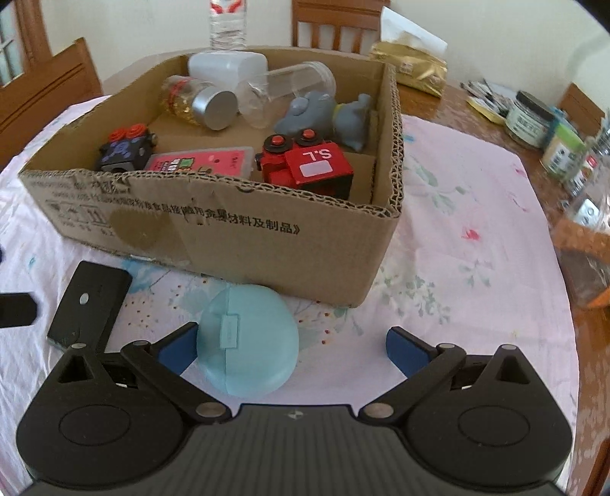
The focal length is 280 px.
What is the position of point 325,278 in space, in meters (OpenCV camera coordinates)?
(0.014, 0.008, 0.131)

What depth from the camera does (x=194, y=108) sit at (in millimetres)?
214

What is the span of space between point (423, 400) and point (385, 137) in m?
0.16

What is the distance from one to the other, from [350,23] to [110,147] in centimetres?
109.2

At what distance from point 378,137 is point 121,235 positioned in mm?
210

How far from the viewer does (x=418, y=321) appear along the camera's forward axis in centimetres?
15.4

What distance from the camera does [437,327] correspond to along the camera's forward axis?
0.498 feet

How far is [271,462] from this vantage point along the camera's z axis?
0.04 metres

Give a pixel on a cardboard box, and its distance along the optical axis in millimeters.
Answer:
(236,233), 120 millimeters

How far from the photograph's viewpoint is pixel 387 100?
0.18 metres

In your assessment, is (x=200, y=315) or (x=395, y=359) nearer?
(x=395, y=359)

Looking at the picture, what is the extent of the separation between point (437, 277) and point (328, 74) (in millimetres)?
213

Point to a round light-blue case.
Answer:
(248, 340)

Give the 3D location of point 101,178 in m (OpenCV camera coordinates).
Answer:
(-0.095, -0.041, 0.111)

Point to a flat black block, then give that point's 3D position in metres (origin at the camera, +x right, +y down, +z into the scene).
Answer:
(90, 305), at (-0.131, 0.028, 0.145)

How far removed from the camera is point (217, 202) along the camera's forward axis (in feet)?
0.35

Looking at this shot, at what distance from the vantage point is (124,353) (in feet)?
0.25

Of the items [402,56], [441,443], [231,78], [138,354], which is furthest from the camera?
[402,56]

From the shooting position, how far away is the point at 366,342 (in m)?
0.15

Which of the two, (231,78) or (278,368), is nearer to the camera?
(278,368)
